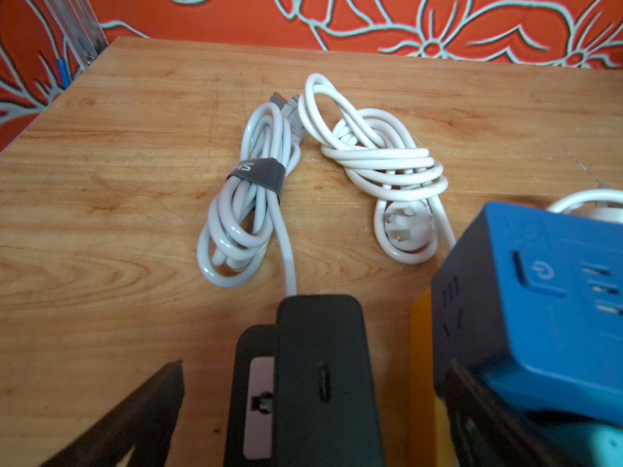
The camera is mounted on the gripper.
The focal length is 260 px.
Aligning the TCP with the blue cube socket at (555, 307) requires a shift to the right.
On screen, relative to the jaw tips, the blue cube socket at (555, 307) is higher.
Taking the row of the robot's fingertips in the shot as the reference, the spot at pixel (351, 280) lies above it.
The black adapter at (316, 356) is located 1.0 in from the end effector's fingertips.
